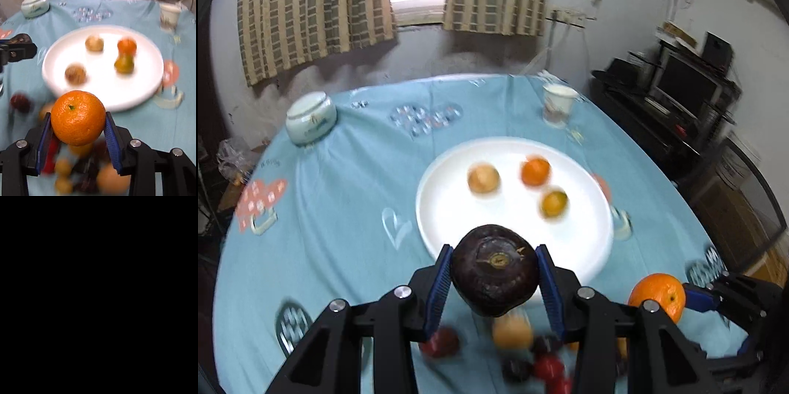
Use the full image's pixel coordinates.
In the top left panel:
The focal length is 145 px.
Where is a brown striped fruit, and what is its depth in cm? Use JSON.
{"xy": [75, 73], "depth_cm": 26.3}
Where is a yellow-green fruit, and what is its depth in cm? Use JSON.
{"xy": [124, 64], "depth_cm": 26.7}
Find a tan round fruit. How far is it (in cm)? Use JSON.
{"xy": [94, 43], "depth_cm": 33.3}
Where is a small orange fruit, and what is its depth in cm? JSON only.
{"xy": [126, 45], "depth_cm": 30.3}
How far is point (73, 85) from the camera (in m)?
0.280
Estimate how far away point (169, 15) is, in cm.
34.0
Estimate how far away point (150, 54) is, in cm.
30.0
